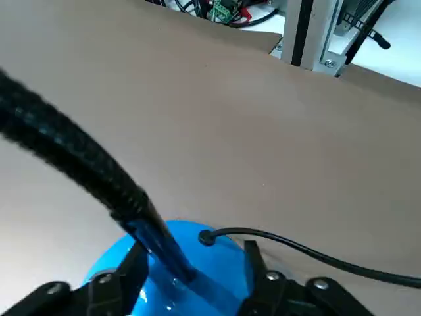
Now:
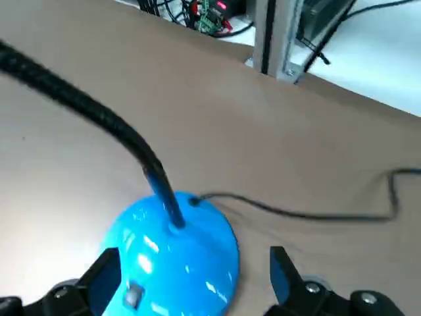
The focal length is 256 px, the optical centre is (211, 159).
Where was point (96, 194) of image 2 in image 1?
[77, 223]
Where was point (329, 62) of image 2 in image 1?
[388, 44]
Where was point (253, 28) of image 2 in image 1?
[277, 16]
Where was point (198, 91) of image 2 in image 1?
[211, 89]
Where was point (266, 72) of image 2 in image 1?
[298, 64]
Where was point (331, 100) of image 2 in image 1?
[389, 97]
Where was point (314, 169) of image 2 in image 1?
[375, 191]
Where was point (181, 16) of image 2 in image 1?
[191, 5]
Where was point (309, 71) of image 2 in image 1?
[354, 61]
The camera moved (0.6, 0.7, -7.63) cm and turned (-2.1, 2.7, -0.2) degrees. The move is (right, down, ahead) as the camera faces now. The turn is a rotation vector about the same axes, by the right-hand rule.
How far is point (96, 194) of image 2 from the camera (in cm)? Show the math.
In image 1: (77, 223)
Lens distortion: small
Without the rotation = (77, 223) rotated by (2.1, -2.7, 0.2) degrees = (62, 214)
Shift in x = 62 - 96 = -34 px
Pixels from centre = 62 - 211 = -149 px
Depth = (focal length * move right - pixels from centre * move ahead) / shift = (256 * 0.6 - (-149) * (-7.63)) / (-34) = (153.6 - 1136.87) / (-34) = -983.27 / (-34) = 28.9 cm
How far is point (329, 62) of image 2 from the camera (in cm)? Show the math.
In image 1: (388, 44)
Lens distortion: small
Without the rotation = (388, 44) rotated by (2.1, -2.7, 0.2) degrees = (374, 37)
Shift in x = 374 - 329 = 45 px
Pixels from centre = 374 - 211 = 163 px
Depth = (focal length * move right - pixels from centre * move ahead) / shift = (256 * 0.6 - 163 * (-7.63)) / 45 = (153.6 - (-1243.69)) / 45 = 1397.29 / 45 = 31.1 cm
